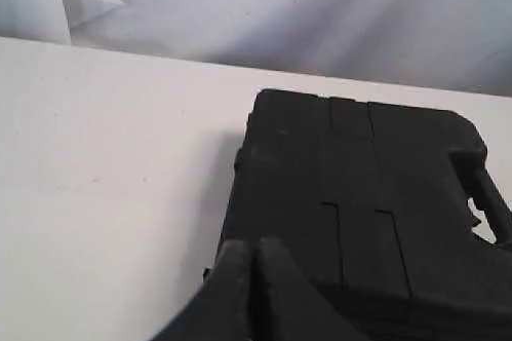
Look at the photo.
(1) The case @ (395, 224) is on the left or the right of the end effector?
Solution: Right
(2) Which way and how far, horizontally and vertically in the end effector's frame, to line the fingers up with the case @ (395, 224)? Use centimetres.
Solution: 9.2 centimetres right, 8.0 centimetres down
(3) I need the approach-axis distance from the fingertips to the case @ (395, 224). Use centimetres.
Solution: Approximately 18.8 centimetres
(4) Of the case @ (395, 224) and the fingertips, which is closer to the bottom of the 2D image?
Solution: The fingertips
